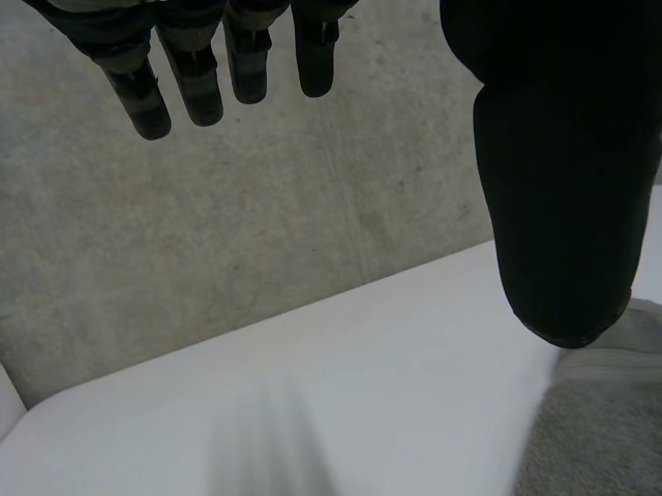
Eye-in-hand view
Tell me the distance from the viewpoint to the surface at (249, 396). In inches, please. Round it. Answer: 18
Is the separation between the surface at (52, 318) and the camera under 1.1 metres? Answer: Yes
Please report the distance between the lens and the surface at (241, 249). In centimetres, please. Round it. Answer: 65
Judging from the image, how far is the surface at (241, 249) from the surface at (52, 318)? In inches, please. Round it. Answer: 12
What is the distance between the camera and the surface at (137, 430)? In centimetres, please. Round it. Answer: 46
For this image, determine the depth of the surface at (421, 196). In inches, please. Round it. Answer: 28
